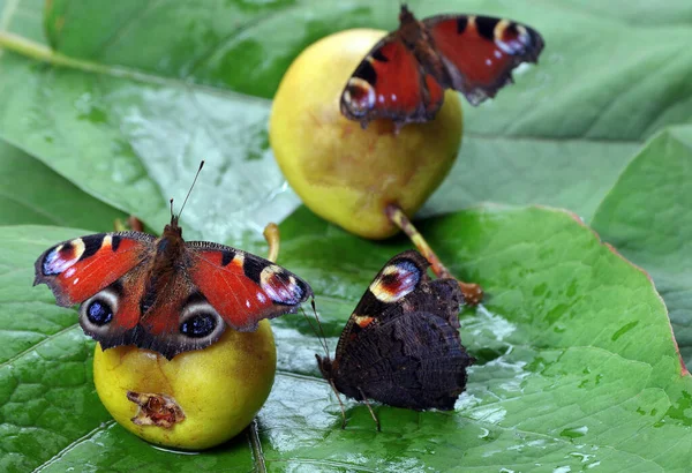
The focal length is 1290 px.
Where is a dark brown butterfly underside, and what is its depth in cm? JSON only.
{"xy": [403, 340], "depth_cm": 26.6}
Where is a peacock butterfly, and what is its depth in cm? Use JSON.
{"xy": [165, 287], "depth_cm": 24.2}
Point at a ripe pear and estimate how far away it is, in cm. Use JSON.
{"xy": [350, 149], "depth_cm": 30.6}
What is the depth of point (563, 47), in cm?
39.2
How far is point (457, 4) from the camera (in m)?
0.391
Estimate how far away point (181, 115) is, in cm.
36.0
